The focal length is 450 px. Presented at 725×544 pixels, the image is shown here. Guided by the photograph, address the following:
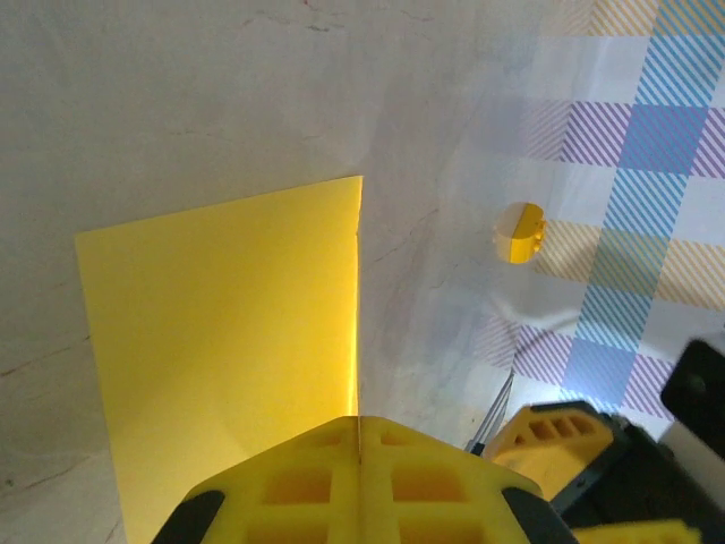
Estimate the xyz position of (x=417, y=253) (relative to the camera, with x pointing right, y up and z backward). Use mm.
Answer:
(30, 10, -216)

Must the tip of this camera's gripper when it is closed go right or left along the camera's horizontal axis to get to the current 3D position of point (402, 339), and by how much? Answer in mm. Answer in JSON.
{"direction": "right", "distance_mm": 23}

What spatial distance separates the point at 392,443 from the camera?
80 mm

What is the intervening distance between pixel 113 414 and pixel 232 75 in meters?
0.074

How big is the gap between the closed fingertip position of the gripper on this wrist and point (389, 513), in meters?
0.035

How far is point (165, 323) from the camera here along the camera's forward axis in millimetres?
95

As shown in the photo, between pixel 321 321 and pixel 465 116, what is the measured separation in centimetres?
14.5

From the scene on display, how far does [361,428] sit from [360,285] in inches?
3.62

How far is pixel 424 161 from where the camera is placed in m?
0.198

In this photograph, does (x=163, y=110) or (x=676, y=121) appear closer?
(x=163, y=110)

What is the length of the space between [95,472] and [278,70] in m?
0.096

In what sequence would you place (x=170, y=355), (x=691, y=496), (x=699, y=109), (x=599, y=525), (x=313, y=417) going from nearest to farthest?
1. (x=170, y=355)
2. (x=313, y=417)
3. (x=691, y=496)
4. (x=599, y=525)
5. (x=699, y=109)

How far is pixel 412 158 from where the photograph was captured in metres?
0.186

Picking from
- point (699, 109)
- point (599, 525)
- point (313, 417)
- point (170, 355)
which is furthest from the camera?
point (699, 109)

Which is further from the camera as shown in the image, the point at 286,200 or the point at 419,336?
the point at 419,336

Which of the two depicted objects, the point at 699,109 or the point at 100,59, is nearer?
the point at 100,59

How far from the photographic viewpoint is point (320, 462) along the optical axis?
0.071 meters

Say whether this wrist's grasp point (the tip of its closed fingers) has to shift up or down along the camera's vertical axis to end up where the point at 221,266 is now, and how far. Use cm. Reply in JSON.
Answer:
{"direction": "up", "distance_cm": 3.7}

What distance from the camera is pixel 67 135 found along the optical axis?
0.069 m

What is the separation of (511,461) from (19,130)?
203 millimetres

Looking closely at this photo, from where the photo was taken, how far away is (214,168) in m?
0.096

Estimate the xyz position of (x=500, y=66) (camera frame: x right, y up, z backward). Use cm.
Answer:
(8.8, 12.6, -26.9)

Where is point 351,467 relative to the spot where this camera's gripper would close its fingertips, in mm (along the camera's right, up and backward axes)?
(-1, 5, 23)

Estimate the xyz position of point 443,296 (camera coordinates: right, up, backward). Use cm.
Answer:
(5.4, -1.4, -27.4)

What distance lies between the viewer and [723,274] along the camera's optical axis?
594 mm

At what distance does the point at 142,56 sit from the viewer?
0.077 m
